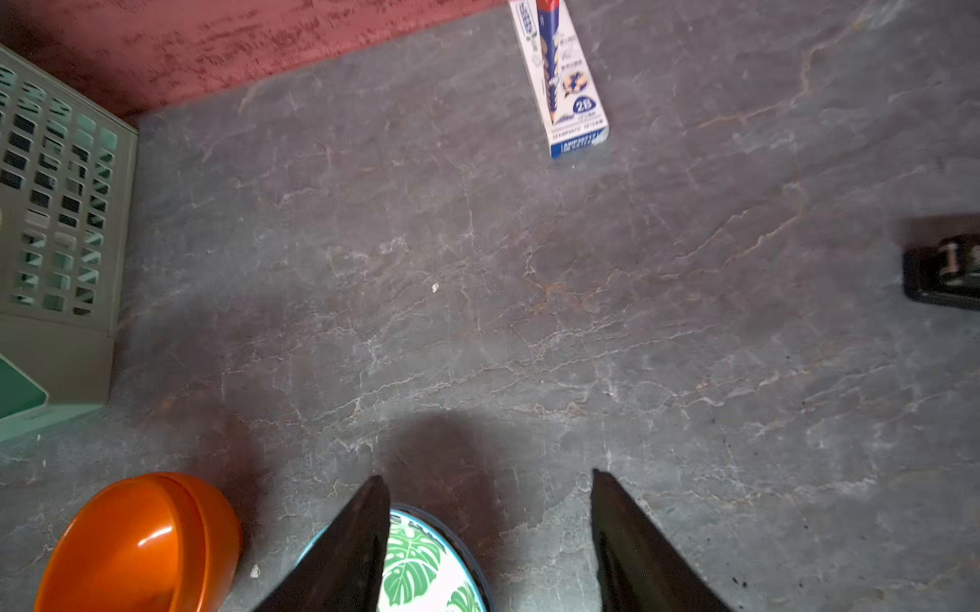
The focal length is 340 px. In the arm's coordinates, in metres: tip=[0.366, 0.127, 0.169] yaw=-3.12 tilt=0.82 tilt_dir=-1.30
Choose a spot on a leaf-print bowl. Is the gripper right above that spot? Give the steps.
Leaf-print bowl: at (434, 579)
Where the gripper would land: (541, 454)
Error right in the picture: about -0.064 m
Error up in the picture: about -0.066 m
Picture right, in the arm's axes = (cos(yaw), sin(yaw)) = (cos(-3.12), sin(-3.12)) = (-1.000, -0.022)
Picture up, in the arm's axes = (-sin(yaw), cos(yaw)) = (0.022, -1.000)
Move = error right * picture right + error up * picture up = -0.064 * (-1.000, -0.022) + (-0.066) * (0.022, -1.000) = (0.063, 0.067) m
Target = tip + move = (0.366, 0.127) + (0.063, 0.067) = (0.429, 0.194) m
Distance to move = sqrt(0.063^2 + 0.067^2) = 0.092 m
Lined up (within 0.02 m)? 0.092 >= 0.02, so no
